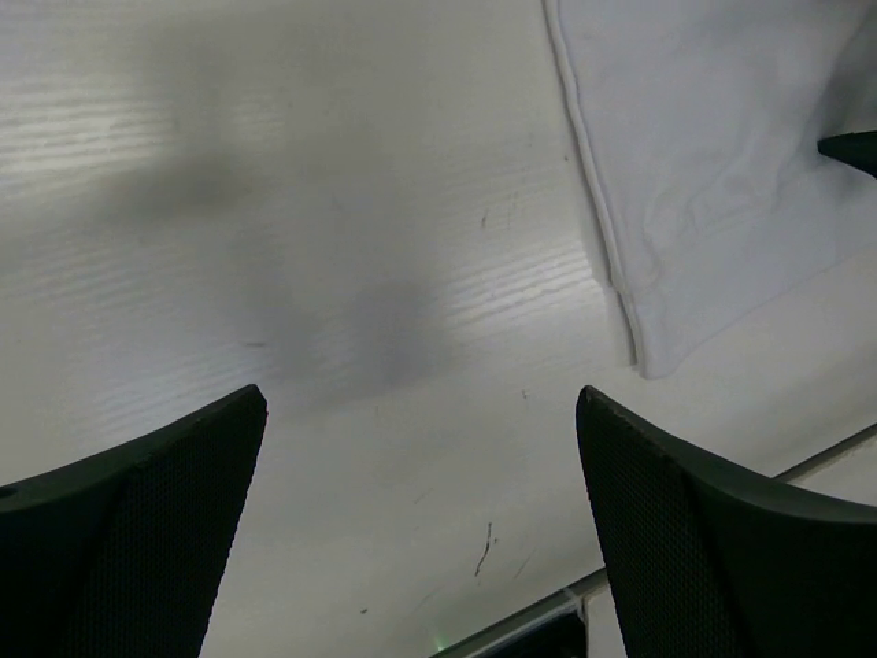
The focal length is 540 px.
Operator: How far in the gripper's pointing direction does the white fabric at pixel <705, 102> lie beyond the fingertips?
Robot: Roughly 0.183 m
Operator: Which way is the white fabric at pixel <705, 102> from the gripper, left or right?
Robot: Right
